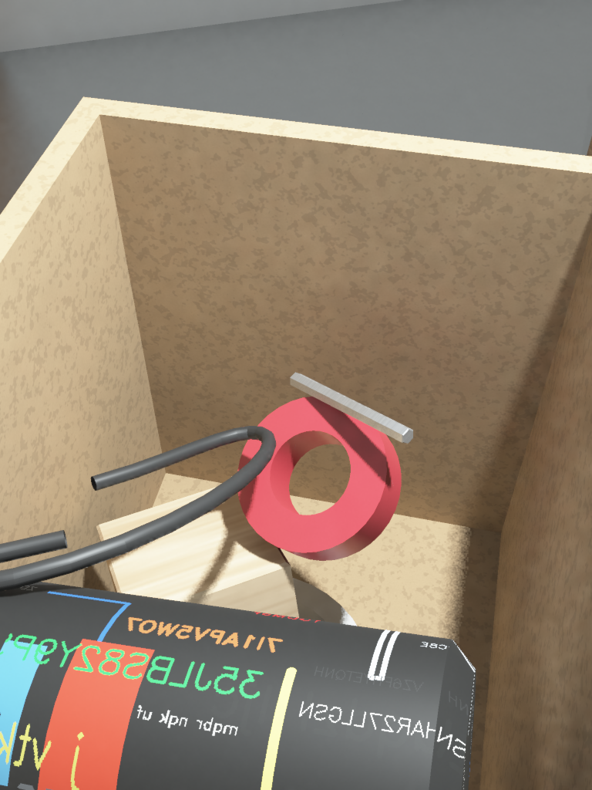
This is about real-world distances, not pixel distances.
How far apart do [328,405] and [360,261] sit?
2.32 inches

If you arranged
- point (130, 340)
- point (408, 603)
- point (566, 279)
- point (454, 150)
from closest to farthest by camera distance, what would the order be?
point (454, 150) < point (566, 279) < point (130, 340) < point (408, 603)

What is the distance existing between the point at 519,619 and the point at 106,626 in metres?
0.19

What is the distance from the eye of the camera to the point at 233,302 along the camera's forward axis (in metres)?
0.39

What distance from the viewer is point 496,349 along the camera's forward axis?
0.38 m

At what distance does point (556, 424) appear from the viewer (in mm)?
331

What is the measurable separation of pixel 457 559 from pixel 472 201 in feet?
0.66

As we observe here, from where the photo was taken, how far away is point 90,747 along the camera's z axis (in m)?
0.19

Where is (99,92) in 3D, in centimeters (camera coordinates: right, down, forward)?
(-51.8, -79.4, 240.1)

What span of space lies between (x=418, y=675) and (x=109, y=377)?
22.8cm

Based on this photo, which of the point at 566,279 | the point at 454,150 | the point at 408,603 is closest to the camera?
the point at 454,150

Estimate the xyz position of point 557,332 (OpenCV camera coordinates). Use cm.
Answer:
(10.3, -2.5, 36.1)

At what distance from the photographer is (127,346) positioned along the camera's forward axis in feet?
1.32

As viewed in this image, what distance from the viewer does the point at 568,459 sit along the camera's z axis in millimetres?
290

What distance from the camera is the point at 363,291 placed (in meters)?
0.37

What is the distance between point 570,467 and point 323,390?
96 millimetres

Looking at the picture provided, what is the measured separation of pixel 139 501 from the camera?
45.6cm

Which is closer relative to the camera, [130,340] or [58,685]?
[58,685]

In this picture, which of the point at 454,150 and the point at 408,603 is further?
the point at 408,603

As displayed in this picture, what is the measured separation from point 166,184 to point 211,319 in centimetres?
6.9

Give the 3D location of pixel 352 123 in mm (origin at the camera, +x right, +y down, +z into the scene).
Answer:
(143, -682, 2298)

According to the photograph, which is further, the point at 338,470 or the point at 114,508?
the point at 338,470

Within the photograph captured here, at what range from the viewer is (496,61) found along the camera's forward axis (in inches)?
98.44
